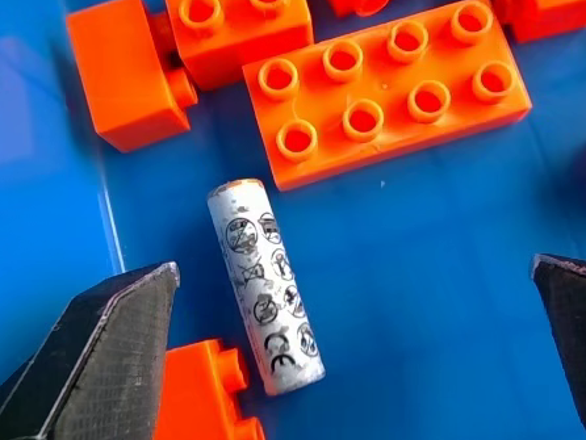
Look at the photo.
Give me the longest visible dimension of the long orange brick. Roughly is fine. 6 centimetres.
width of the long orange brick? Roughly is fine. 3 centimetres.
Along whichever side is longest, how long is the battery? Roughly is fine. 5 centimetres.
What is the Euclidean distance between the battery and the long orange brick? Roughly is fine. 5 centimetres.
